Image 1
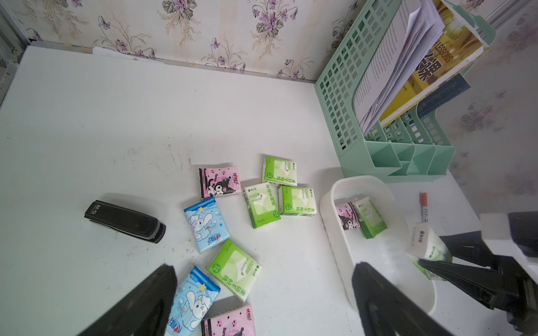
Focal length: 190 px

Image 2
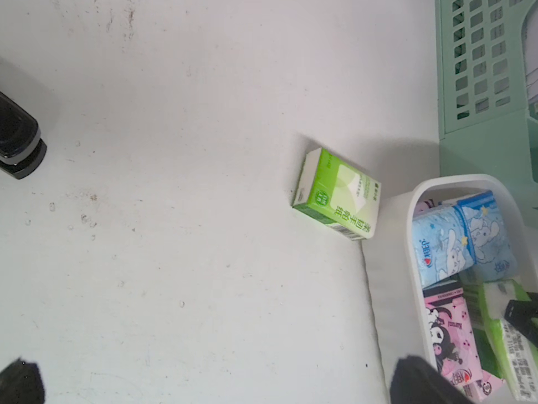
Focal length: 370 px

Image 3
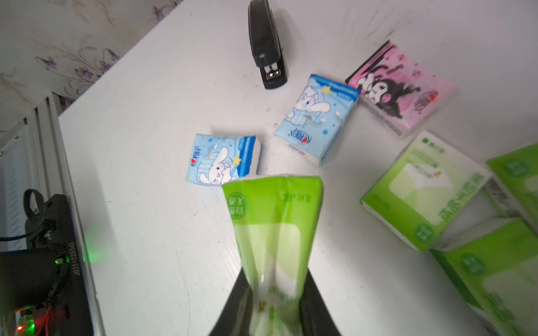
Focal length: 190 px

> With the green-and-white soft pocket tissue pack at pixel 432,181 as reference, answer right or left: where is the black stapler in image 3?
left
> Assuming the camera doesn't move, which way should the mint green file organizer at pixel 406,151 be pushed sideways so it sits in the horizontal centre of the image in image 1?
left
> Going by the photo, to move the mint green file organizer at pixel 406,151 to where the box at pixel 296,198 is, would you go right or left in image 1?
left
